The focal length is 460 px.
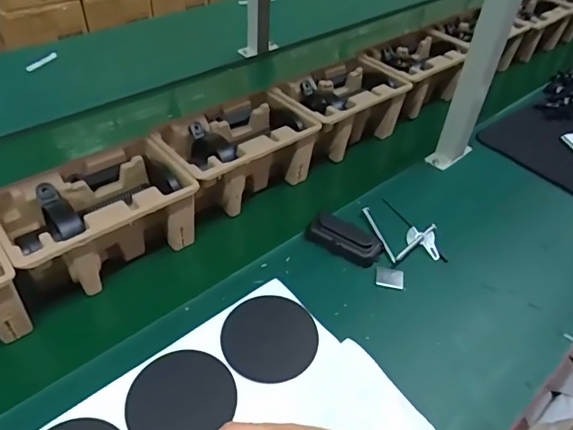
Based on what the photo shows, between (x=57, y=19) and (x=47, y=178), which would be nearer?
(x=47, y=178)

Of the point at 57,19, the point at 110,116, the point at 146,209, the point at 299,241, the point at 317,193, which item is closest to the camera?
the point at 146,209

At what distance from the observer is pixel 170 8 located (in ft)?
6.201

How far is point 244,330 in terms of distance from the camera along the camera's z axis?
46.0 centimetres

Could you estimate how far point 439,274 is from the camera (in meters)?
0.633

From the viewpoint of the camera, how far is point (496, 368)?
0.542m

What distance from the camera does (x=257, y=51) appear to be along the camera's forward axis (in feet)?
3.722

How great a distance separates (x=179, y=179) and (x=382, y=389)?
1.167ft

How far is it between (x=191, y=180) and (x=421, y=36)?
26.80 inches

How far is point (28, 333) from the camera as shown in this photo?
1.772 ft

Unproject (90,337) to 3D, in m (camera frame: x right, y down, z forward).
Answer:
(-0.258, 0.162, 0.606)

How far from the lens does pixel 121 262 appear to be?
626mm

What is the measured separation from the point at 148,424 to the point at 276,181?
1.488 feet

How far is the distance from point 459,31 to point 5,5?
4.628 feet

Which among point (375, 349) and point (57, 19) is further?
point (57, 19)

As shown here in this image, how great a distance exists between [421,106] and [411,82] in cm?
11.4

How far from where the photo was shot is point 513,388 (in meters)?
0.522

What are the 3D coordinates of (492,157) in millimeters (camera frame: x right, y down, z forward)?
(391, -110, 871)

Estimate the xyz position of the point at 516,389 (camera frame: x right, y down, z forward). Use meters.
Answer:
(0.260, 0.197, 0.519)

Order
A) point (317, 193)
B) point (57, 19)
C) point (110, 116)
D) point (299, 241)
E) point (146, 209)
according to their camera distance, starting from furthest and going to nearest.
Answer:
point (110, 116) > point (57, 19) > point (317, 193) > point (299, 241) > point (146, 209)

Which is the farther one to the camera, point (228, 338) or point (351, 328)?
point (351, 328)

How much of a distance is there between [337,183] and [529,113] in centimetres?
52.5

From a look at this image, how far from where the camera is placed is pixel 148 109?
78.54 inches
